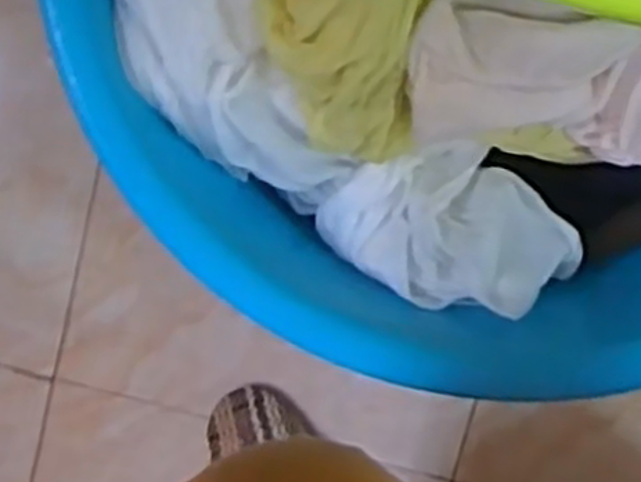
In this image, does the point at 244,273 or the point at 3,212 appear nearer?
the point at 244,273

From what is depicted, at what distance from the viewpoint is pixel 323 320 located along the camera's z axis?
52.7 centimetres

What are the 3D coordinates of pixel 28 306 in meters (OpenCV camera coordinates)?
(-0.211, 0.048, 0.685)

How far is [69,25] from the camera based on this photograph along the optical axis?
49.6 centimetres

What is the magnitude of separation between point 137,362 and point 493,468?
10.55 inches

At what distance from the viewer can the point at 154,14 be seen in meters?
0.511

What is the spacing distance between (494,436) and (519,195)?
0.229 meters

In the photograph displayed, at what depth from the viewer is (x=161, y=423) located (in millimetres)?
700

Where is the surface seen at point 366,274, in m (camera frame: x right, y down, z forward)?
(0.026, 0.019, 0.570)

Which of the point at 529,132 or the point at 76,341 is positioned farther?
the point at 76,341

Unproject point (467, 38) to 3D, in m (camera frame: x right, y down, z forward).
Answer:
(0.072, -0.101, 0.485)

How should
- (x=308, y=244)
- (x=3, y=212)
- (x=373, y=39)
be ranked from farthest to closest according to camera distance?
(x=3, y=212)
(x=308, y=244)
(x=373, y=39)

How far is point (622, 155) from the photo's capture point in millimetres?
538

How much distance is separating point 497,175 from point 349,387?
21.3 cm

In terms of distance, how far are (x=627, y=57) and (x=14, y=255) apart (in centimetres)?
42.5

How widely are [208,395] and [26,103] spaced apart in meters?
0.244

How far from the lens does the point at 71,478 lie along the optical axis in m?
0.702

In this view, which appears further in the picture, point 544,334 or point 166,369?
point 166,369

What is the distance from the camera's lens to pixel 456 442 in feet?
2.334

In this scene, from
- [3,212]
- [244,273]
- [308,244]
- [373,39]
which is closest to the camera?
[373,39]

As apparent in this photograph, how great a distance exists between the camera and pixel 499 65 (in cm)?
49.6

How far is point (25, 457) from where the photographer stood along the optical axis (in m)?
0.699

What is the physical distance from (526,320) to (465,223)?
6.9 centimetres
